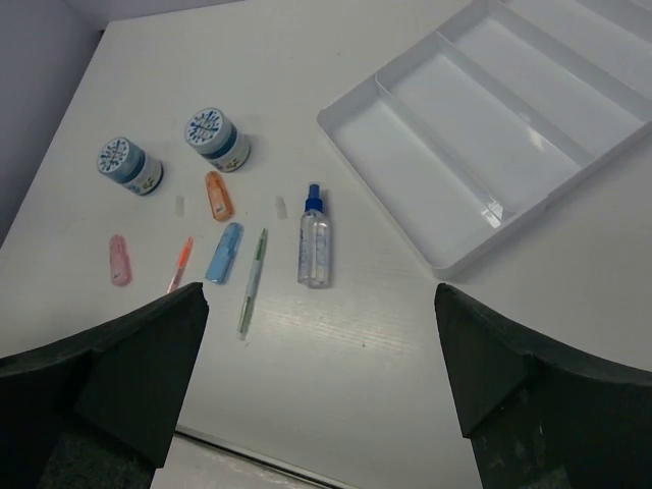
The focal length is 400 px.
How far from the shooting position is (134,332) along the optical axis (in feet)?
0.32

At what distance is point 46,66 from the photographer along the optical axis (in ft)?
2.62

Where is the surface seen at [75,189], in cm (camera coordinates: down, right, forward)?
(-9.1, -45.5, 69.5)

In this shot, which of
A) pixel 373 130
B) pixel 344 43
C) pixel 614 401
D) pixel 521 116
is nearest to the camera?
pixel 614 401

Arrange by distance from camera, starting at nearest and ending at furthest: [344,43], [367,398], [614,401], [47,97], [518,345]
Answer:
[614,401], [518,345], [367,398], [344,43], [47,97]

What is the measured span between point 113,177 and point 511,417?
63.2cm

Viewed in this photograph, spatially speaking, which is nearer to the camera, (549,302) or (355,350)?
(549,302)

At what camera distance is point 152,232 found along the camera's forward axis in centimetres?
60.0

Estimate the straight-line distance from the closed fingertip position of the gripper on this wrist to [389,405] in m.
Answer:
0.31

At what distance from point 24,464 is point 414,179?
455 mm

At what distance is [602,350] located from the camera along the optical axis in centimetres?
36.5

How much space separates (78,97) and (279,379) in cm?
71.4

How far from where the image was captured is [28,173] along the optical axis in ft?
2.56

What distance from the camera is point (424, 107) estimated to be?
1.679 ft

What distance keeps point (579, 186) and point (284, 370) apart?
1.243ft

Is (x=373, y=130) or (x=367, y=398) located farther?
(x=373, y=130)

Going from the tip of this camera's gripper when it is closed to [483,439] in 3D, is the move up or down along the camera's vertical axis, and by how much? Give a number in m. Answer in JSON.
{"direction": "down", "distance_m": 0.031}

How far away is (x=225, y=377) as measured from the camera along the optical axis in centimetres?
48.1

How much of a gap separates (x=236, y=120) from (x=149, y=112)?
0.20m

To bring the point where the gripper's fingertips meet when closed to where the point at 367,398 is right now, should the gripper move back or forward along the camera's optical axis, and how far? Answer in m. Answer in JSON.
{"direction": "forward", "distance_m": 0.270}

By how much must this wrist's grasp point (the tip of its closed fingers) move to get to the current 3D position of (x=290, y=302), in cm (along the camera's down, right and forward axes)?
(5.4, -4.8, 33.7)

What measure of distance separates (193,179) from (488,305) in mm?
453

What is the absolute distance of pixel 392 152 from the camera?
19.88 inches

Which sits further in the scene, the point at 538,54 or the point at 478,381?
the point at 538,54

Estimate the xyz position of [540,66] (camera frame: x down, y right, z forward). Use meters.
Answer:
(-0.211, 0.248, 0.478)

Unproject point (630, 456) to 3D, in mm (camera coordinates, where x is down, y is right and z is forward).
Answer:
(30, 41, 55)

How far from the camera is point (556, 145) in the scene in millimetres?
436
